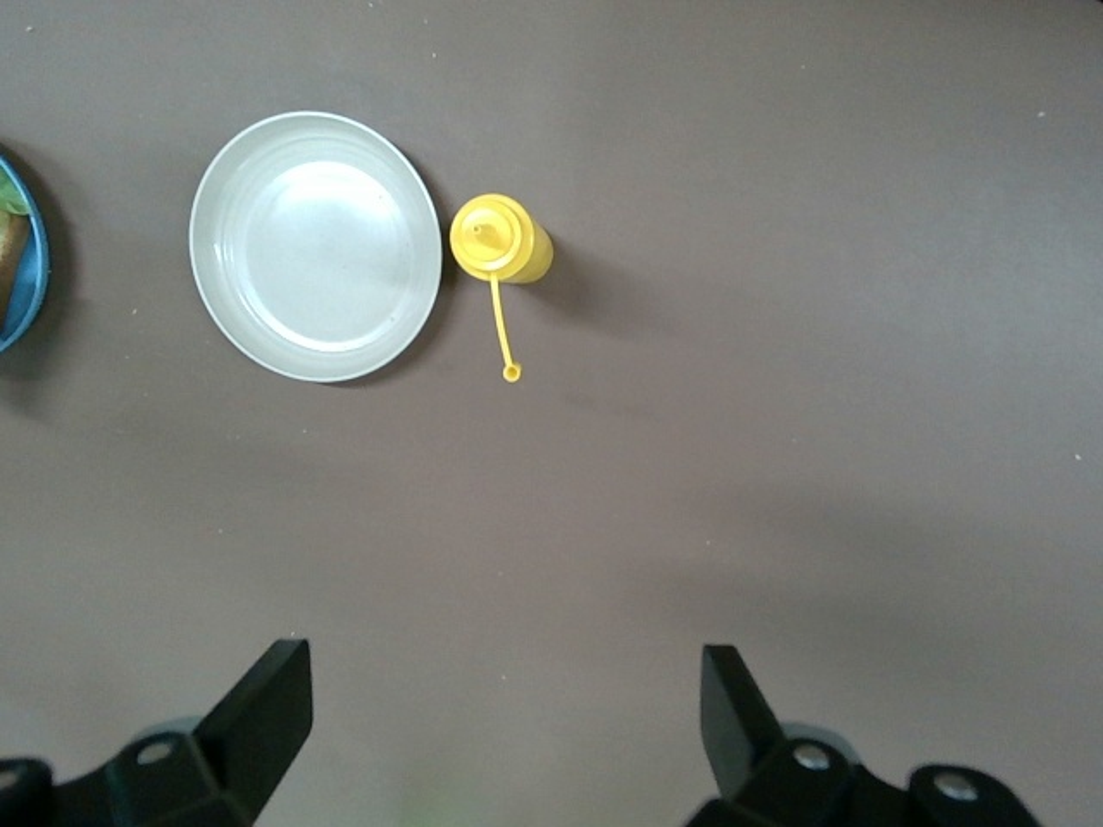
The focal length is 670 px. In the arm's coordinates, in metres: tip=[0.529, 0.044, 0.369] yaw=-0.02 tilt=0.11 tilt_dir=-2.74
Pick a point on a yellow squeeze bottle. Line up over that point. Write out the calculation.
Yellow squeeze bottle: at (500, 245)
Spot straight below the gripper: (584, 416)
Error right in the picture ≈ -0.038 m
Error up in the picture ≈ 0.119 m
Picture right, in the arm's axes = (cos(yaw), sin(yaw)) = (cos(-0.02), sin(-0.02)) = (1.000, -0.020)
Picture up, in the arm's axes = (-sin(yaw), cos(yaw)) = (0.020, 1.000)
Move = error right × picture right + error up × picture up = -0.038 × (1.000, -0.020) + 0.119 × (0.020, 1.000) = (-0.036, 0.120) m
Target = tip + move = (0.529, 0.044) + (-0.036, 0.120) = (0.493, 0.164) m
Distance to move = √((-0.036)² + 0.120²) = 0.125 m
Already lined up (within 0.02 m)? 0.125 ≥ 0.02, so no
